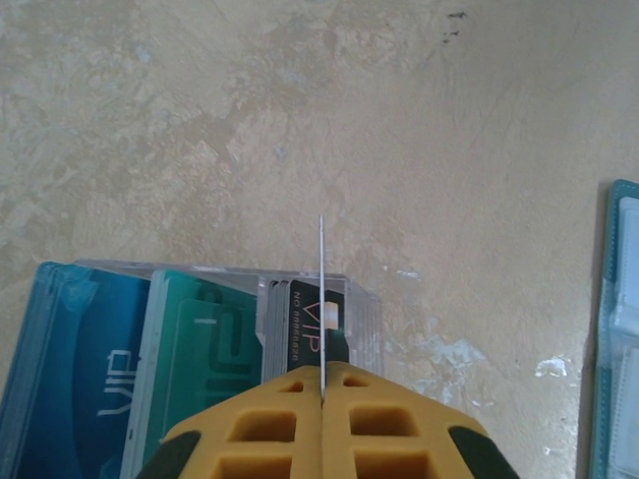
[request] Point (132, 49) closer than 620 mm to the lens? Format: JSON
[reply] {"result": true}
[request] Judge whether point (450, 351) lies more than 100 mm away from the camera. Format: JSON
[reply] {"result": true}
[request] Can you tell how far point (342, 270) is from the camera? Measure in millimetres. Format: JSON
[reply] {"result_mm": 203}
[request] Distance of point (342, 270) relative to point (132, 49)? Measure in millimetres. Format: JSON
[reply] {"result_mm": 200}
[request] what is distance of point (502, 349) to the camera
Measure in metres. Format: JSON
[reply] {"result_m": 0.189}
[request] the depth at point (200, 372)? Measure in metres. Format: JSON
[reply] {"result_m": 0.136}
